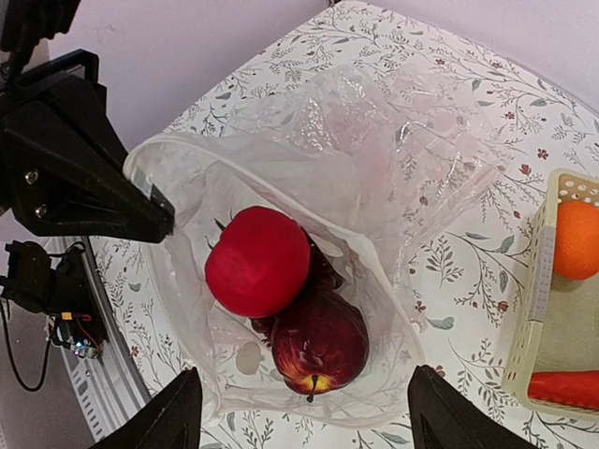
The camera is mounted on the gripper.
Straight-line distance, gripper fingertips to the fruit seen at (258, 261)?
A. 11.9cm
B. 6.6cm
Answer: A
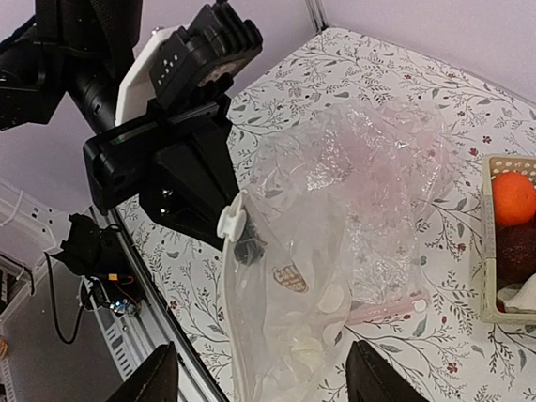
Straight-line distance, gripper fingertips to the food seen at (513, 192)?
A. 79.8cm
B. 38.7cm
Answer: B
